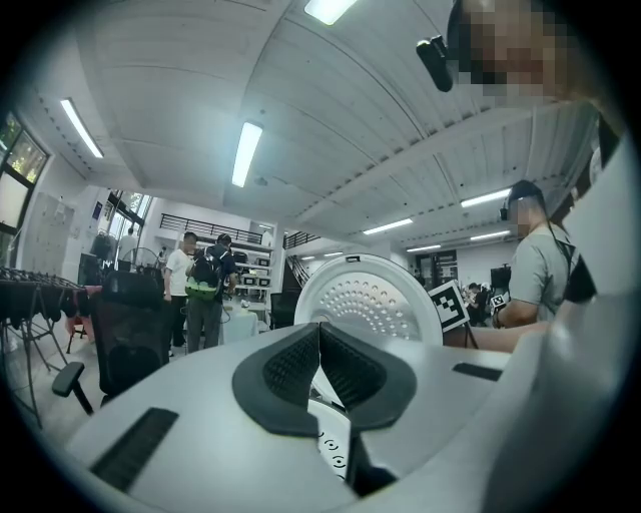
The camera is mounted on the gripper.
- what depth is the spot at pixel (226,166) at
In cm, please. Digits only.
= 192.8
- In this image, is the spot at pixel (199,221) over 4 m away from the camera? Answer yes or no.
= Yes.
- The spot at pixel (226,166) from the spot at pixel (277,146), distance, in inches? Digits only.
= 36.5
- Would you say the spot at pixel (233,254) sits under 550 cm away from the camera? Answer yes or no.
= Yes.
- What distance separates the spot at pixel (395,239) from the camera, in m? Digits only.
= 4.545
